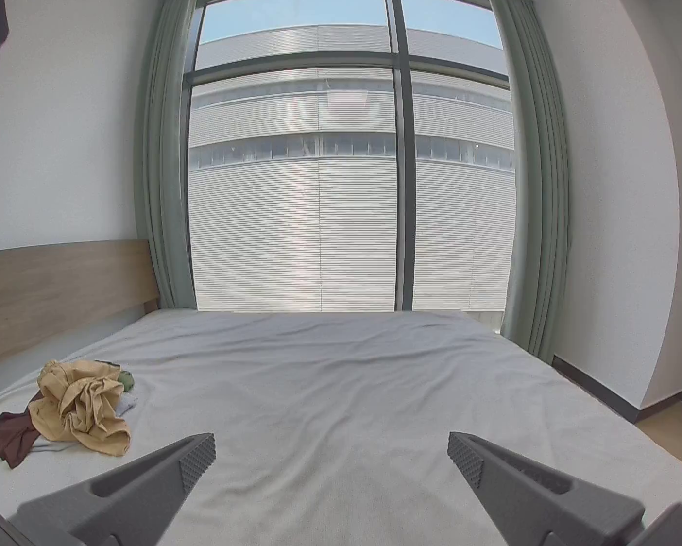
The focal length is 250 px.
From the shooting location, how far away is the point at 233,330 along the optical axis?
1.095 metres

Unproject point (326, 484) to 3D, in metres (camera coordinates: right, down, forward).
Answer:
(-0.022, 0.347, 0.328)

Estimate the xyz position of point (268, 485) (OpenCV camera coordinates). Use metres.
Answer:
(-0.121, 0.351, 0.320)

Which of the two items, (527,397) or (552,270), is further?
(552,270)

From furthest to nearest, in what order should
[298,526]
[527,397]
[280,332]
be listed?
1. [280,332]
2. [527,397]
3. [298,526]

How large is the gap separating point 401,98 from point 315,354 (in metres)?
1.532

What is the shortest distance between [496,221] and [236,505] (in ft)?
5.978

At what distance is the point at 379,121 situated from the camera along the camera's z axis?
1529mm

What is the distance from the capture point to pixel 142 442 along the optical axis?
37.2cm

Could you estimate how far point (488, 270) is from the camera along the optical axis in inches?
59.48

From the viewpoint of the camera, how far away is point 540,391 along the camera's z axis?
0.570 metres

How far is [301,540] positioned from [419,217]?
1539 mm

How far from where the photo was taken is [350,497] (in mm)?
302

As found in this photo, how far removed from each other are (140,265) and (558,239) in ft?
8.601

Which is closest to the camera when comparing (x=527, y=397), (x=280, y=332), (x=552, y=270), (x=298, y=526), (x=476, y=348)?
(x=298, y=526)

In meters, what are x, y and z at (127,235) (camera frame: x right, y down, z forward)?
(-1.334, -0.282, 1.291)

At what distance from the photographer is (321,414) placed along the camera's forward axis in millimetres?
529

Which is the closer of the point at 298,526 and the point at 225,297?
the point at 298,526

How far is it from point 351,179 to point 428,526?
1.616 meters

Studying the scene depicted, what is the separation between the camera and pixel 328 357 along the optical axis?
32.87 inches

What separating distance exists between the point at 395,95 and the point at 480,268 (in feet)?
4.107

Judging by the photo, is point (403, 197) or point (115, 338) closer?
point (115, 338)

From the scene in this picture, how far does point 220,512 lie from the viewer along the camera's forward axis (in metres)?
0.254
